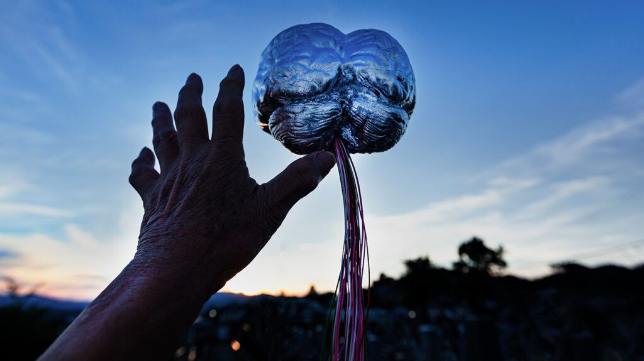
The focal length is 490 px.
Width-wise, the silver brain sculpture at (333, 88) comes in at 15.0 centimetres.
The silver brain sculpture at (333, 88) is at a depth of 45.5 centimetres.
